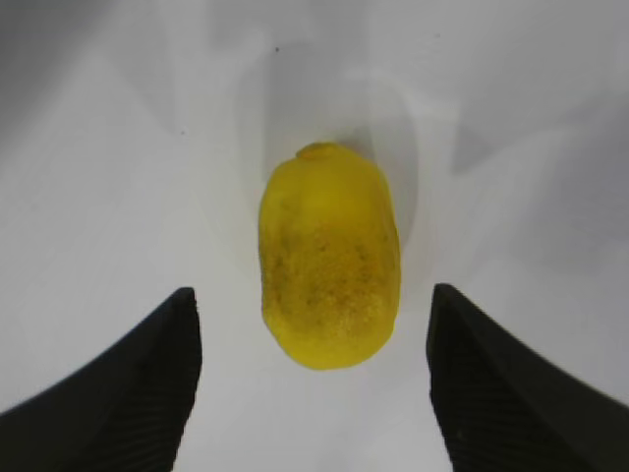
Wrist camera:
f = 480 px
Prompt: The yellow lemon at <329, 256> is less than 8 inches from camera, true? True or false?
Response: True

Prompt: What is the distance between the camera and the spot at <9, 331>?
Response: I'd say 6.8 inches.

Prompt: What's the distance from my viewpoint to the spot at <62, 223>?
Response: That's 6.5 inches.

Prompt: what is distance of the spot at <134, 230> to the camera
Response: 6.5 inches from the camera.

